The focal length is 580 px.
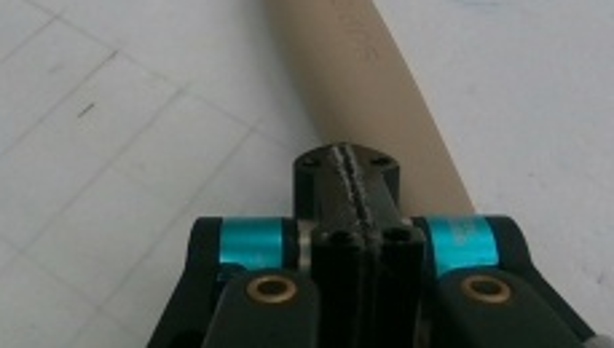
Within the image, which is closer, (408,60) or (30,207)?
(30,207)

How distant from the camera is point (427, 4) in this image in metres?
0.15

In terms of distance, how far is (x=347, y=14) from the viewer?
0.11 meters

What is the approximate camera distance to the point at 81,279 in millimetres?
105

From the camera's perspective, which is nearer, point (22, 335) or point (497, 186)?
point (22, 335)

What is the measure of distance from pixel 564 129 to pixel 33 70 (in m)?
0.12

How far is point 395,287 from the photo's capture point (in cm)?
7.3

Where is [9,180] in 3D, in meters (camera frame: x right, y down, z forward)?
(-0.060, 0.001, 0.114)

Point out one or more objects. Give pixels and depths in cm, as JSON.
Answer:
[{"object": "handle", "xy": [344, 17], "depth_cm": 10.5}]

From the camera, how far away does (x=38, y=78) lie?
128 millimetres

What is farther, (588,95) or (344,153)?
(588,95)

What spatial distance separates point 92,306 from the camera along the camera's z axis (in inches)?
4.03

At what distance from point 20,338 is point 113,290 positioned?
1.7cm

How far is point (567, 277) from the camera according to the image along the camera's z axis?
0.11 m

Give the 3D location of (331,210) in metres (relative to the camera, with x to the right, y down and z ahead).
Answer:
(0.003, 0.005, 0.078)

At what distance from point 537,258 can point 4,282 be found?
10.0cm

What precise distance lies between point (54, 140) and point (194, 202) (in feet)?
0.11

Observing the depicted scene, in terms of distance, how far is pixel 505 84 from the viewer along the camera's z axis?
13.5cm
